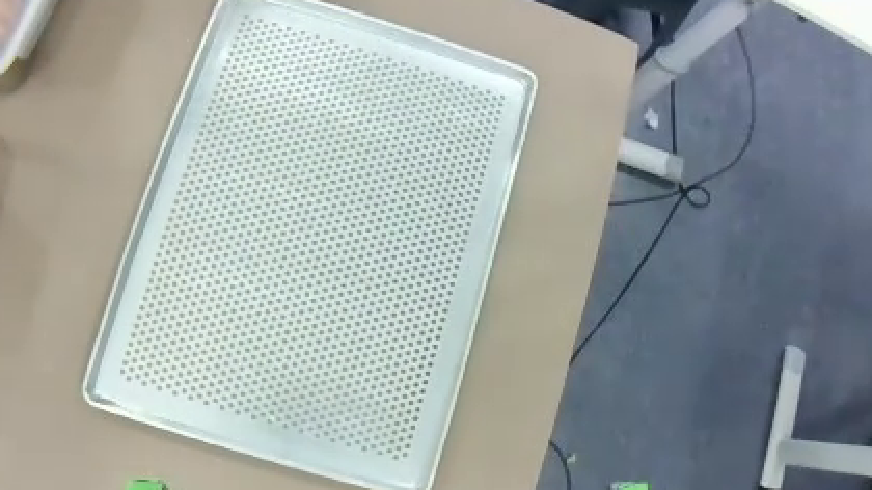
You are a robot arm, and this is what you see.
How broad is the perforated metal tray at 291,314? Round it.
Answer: I'd put it at 12 in.
